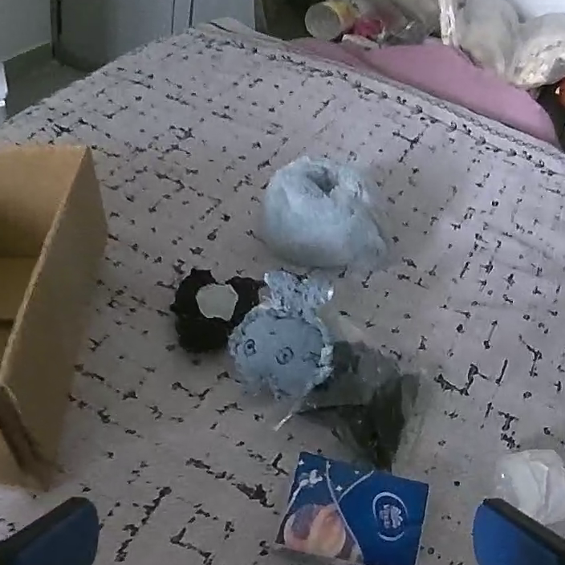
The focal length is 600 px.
From the image, the width of the blue tissue pack at 344,515 is estimated at 68 mm.
Looking at the blue tissue pack at 344,515 and the patterned bedspread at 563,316, the camera sits closer to the blue tissue pack.
The distance of the patterned bedspread at 563,316 from the blue tissue pack at 344,515 is about 247 mm.
From the image, the width of the pale blue plush at 323,208 is estimated at 79 mm.
